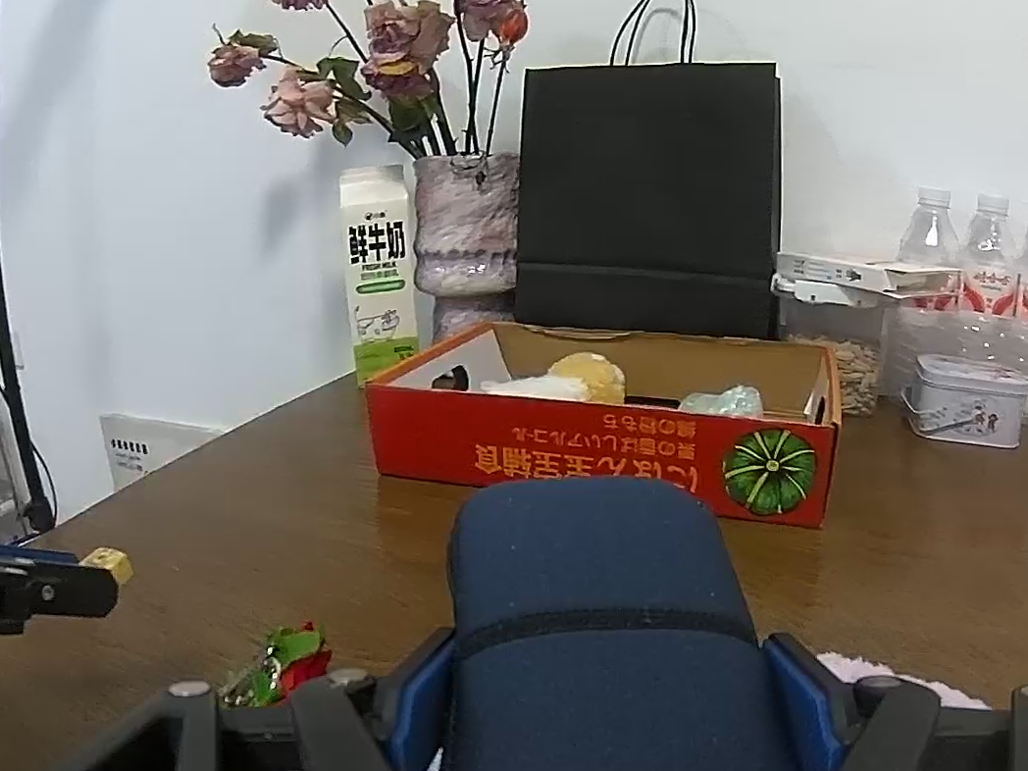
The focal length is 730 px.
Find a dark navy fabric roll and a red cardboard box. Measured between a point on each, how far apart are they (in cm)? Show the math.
Dark navy fabric roll: at (616, 705), depth ≈ 11.0 cm
Red cardboard box: at (436, 431), depth ≈ 49.9 cm
Difference across the image ≈ 14.1 cm
Depth difference = 49.9 - 11.0 = 38.9 cm
Distance = sqrt(difference across the image^2 + depth difference^2) = sqrt(14.1^2 + 38.9^2) = 41.4 cm
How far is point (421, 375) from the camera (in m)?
0.57
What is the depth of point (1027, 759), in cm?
6.8
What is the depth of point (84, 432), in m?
1.22
